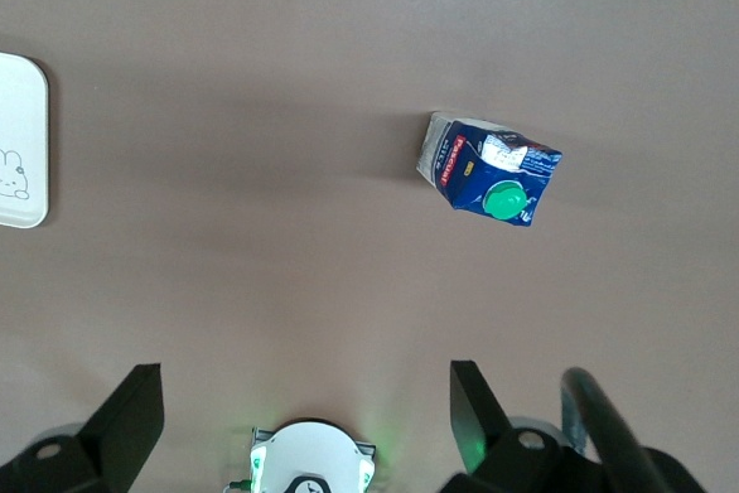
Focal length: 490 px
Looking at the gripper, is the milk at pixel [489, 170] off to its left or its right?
Right.

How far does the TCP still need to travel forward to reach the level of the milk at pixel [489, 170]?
22.3 centimeters from the fingertips.

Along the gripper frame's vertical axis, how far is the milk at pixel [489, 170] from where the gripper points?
Move 5.1 centimeters up.

